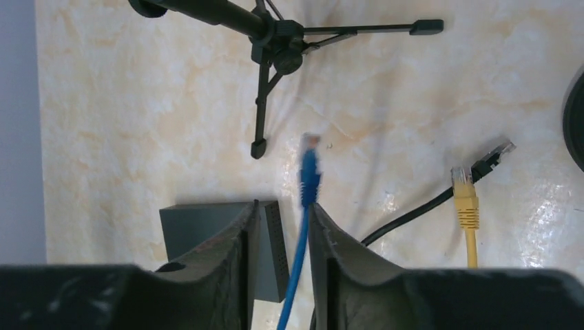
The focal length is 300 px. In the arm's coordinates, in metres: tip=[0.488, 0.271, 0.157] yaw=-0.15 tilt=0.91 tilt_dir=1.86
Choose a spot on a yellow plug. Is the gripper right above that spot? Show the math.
Yellow plug: at (465, 194)
Spot straight below the gripper: (358, 180)
Gap right in the image ≈ 0.082 m
Gap up in the image ≈ -0.003 m
Image right, in the arm's axes = (cos(yaw), sin(yaw)) = (cos(-0.15), sin(-0.15)) = (0.989, -0.149)
Image up, in the arm's axes = (-sin(yaw), cos(yaw)) = (0.149, 0.989)
Move = gap right × image right + gap up × image up = 0.082 × (0.989, -0.149) + (-0.003) × (0.149, 0.989) = (0.081, -0.015) m
New position = tip + move = (0.488, 0.271) + (0.081, -0.015) = (0.569, 0.256) m
Length of the move = √(0.081² + (-0.015)²) = 0.082 m
Lined up (within 0.02 m)? 0.082 ≥ 0.02, so no
